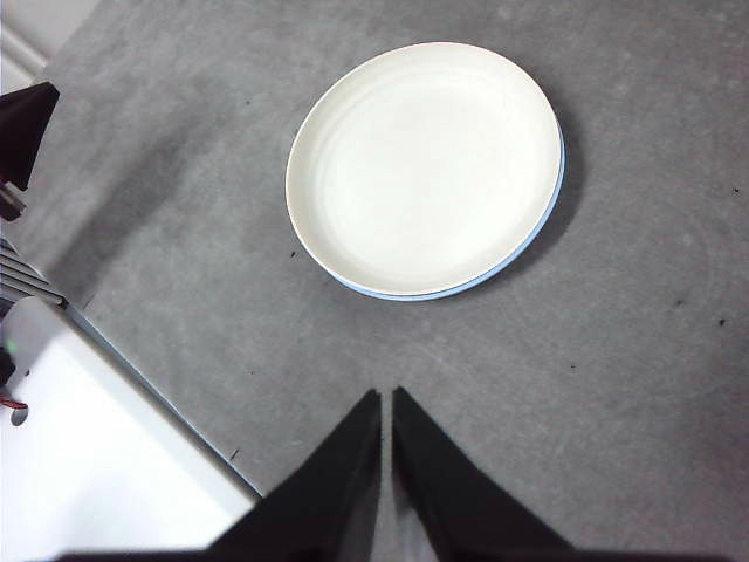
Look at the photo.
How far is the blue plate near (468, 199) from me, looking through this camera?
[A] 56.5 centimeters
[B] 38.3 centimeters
B
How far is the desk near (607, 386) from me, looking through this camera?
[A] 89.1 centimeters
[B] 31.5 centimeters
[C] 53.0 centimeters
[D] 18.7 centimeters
B
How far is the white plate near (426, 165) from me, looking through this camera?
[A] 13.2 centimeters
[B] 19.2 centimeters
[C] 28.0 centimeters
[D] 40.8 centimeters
D
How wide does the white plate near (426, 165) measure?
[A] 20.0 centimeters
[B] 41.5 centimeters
A
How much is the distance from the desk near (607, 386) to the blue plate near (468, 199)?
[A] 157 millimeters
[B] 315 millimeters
A
